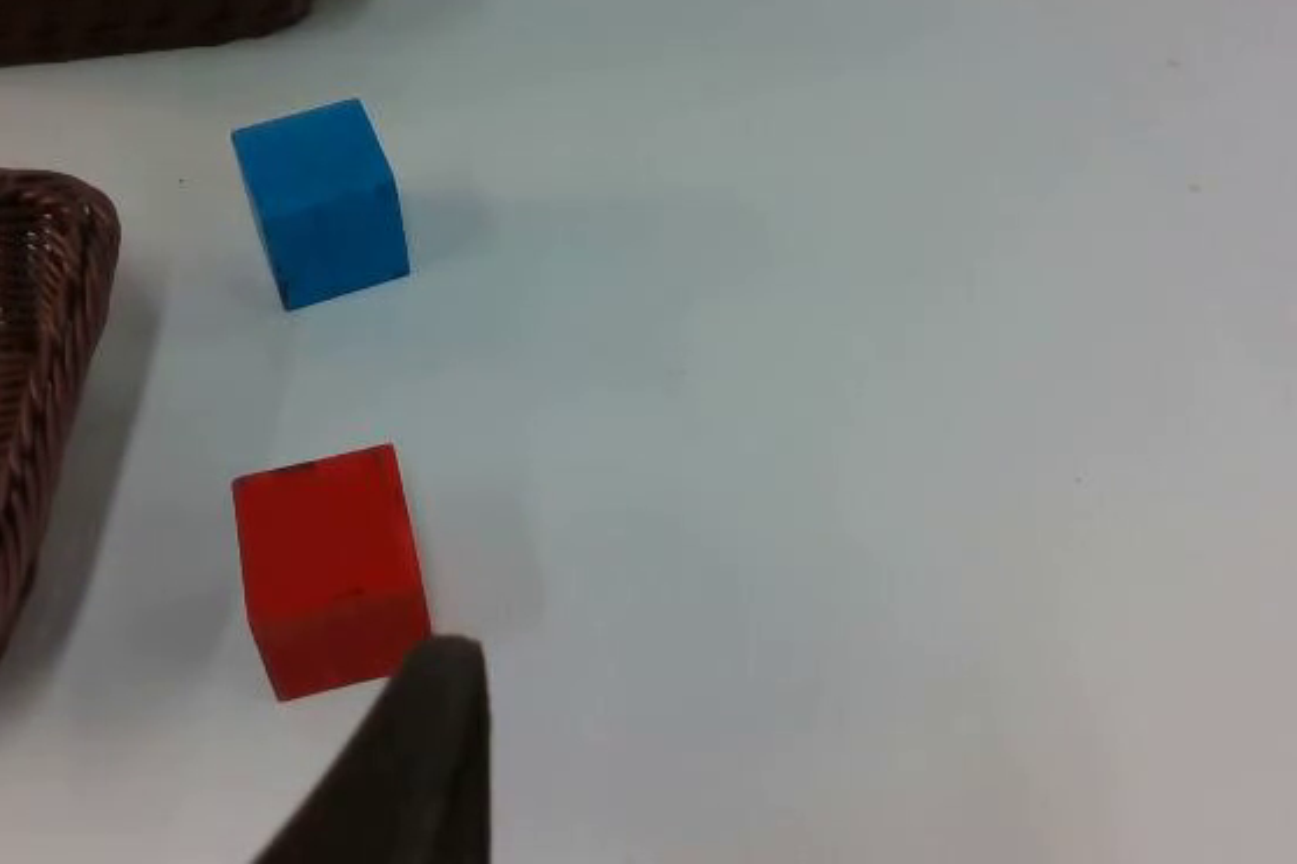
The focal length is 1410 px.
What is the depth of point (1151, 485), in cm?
45.5
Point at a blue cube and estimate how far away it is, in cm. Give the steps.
Position in the image: (317, 201)
Edges: (299, 113), (352, 292)
Apparent span = √((352 − 299)² + (292 − 113)²) = 187 px
True span ≈ 6.6 cm
Depth = focal length × true span / apparent span = 1410 × 6.6 / 187 = 49.8 cm
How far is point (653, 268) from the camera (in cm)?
52.4
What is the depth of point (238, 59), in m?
0.612
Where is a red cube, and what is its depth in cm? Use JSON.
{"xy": [334, 564], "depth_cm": 39.0}
